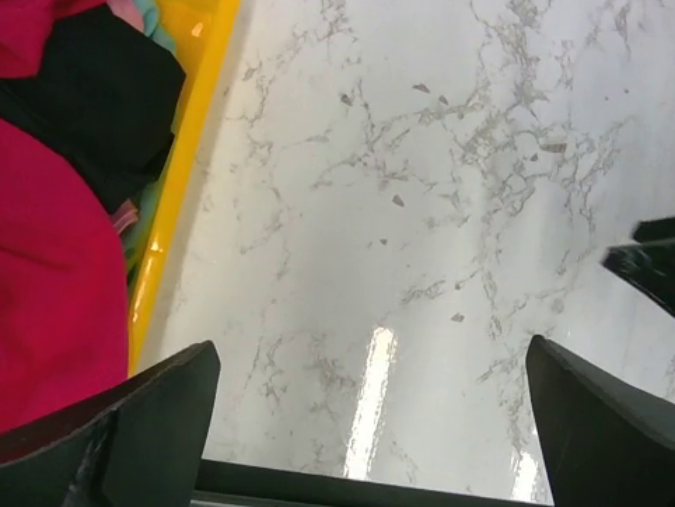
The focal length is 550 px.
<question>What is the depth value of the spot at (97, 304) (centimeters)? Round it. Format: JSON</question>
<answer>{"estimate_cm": 31}</answer>
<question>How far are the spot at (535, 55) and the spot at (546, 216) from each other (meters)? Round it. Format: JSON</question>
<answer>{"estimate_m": 0.14}</answer>
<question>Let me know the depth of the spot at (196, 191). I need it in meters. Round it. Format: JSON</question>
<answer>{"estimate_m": 0.39}</answer>
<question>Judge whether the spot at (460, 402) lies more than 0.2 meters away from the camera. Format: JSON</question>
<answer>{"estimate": true}</answer>
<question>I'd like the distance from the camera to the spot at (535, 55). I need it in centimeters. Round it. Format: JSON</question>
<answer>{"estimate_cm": 46}</answer>
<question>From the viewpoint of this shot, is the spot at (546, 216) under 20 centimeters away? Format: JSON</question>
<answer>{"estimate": false}</answer>
